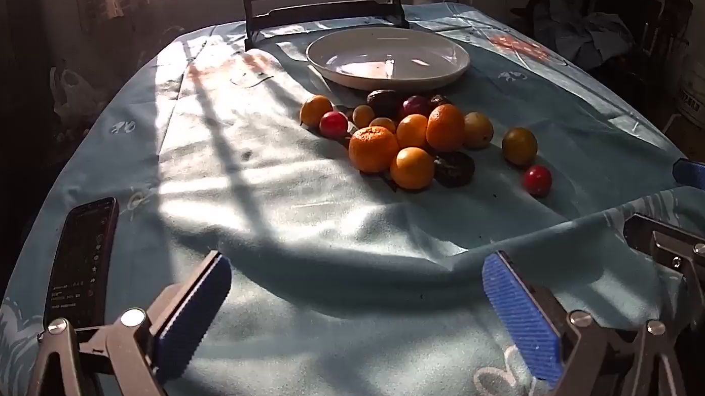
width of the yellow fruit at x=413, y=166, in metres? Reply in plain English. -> The true width of the yellow fruit at x=413, y=166 is 0.038 metres.
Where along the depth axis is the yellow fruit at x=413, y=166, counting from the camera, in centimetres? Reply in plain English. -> The distance between the lens and the yellow fruit at x=413, y=166 is 26.0 centimetres.
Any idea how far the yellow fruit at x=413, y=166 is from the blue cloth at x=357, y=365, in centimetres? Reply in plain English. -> The actual distance between the yellow fruit at x=413, y=166 and the blue cloth at x=357, y=365 is close to 16.5 centimetres.
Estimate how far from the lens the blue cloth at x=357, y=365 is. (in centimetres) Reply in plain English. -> The camera sees the blue cloth at x=357, y=365 at a depth of 14.7 centimetres.
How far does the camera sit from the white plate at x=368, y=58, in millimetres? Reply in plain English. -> The distance between the lens and the white plate at x=368, y=58 is 501 millimetres.
